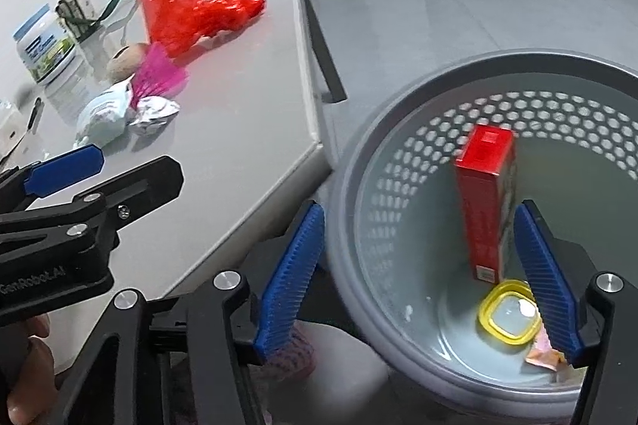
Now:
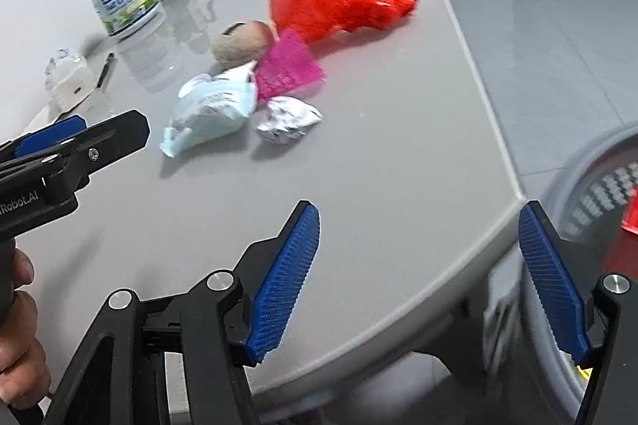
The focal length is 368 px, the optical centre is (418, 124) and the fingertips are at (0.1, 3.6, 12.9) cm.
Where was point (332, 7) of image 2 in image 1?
[190, 18]
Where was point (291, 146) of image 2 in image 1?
[158, 135]
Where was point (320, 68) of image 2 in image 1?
[185, 71]
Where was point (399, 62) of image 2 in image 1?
[245, 54]
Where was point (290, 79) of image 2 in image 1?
[159, 83]
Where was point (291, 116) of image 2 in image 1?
[153, 109]
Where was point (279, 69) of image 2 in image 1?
[149, 76]
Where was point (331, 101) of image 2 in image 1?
[194, 96]
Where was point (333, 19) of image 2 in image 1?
[192, 28]
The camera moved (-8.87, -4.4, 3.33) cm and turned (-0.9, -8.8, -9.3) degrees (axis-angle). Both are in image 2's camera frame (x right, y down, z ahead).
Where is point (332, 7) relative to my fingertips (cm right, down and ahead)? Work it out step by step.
Match in image 1: (190, 18)
Lens distortion: too large to triangulate
Depth by eye ≈ 31.7 cm
Right of the camera ≈ -7.8 cm
Down from the camera ≈ -10.7 cm
From the fingertips = (right, down, depth) - fingertips = (-7.8, -10.7, 31.7) - (0.1, 3.6, 12.9) = (-7.9, -14.3, 18.8) cm
Is that point where the fingertips would close? no
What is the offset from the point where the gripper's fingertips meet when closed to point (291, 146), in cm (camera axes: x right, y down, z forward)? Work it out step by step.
Match in image 1: (158, 135)
Lens distortion: too large to triangulate
Depth by eye ≈ 26.0 cm
Right of the camera ≈ -9.4 cm
Down from the camera ≈ 1.6 cm
From the fingertips = (right, down, depth) - fingertips = (-9.4, 1.6, 26.0) - (0.1, 3.6, 12.9) = (-9.5, -2.0, 13.1) cm
Is that point where the fingertips would close? no
